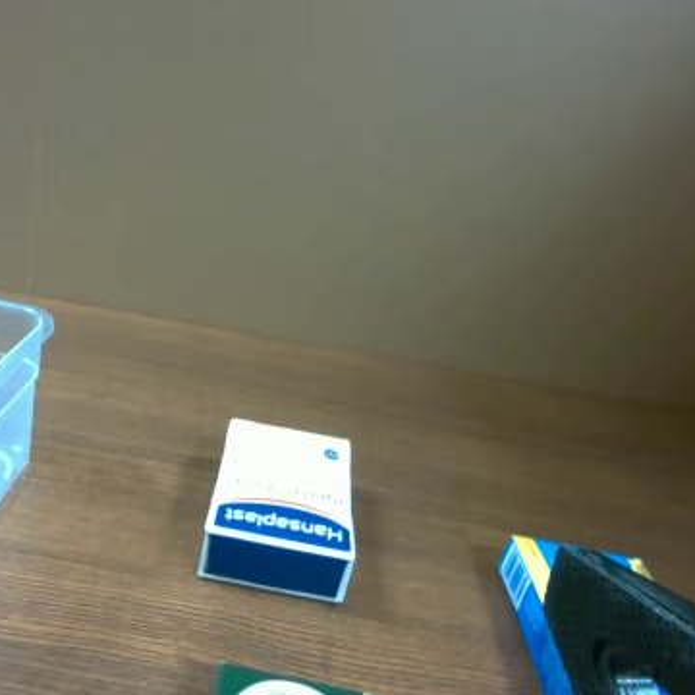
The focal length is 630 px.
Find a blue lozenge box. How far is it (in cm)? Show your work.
Pixel: (280, 539)
Opposite edges: (212, 496), (353, 523)
Span in the image = √((353 - 212)² + (523 - 496)²) = 144 px
Real span ≈ 7.7 cm
Depth = focal length · real span / span in the image = 630 · 7.7 / 144 = 33.7 cm
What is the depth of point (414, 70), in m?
0.521
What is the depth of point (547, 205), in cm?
57.0
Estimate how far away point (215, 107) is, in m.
0.538
